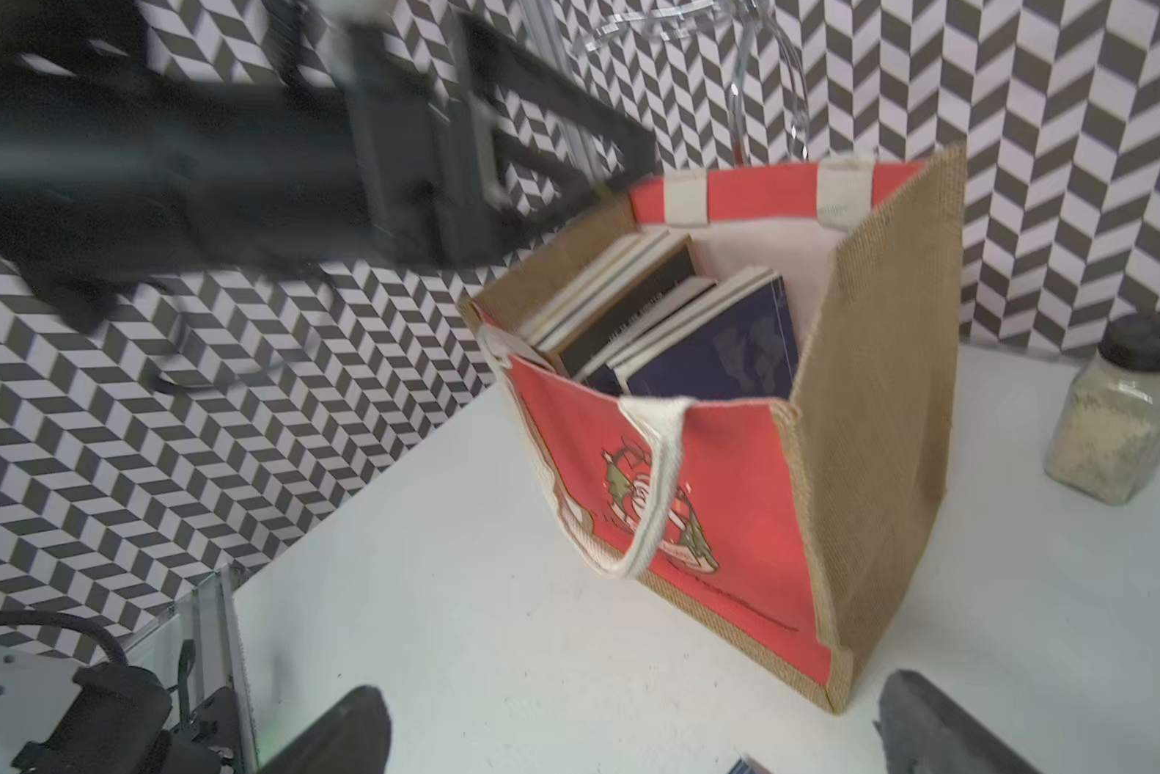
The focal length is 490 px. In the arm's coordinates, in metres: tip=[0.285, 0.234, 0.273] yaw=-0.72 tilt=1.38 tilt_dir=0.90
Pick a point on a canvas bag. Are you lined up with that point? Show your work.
Canvas bag: at (875, 427)
Spot straight below the gripper: below the picture
Error right in the picture ≈ 0.113 m
Error up in the picture ≈ 0.141 m
Picture right, in the arm's axes = (cos(yaw), sin(yaw)) = (cos(-0.72), sin(-0.72)) = (0.752, -0.659)
Picture up, in the arm's axes = (-sin(yaw), cos(yaw)) = (0.659, 0.752)
Move = error right × picture right + error up × picture up = 0.113 × (0.752, -0.659) + 0.141 × (0.659, 0.752) = (0.178, 0.032) m
Goal = tip + move = (0.285, 0.234) + (0.178, 0.032) = (0.463, 0.266) m
Distance to move = √(0.178² + 0.032²) = 0.181 m
Lined up (within 0.02 m)? 0.181 ≥ 0.02, so no
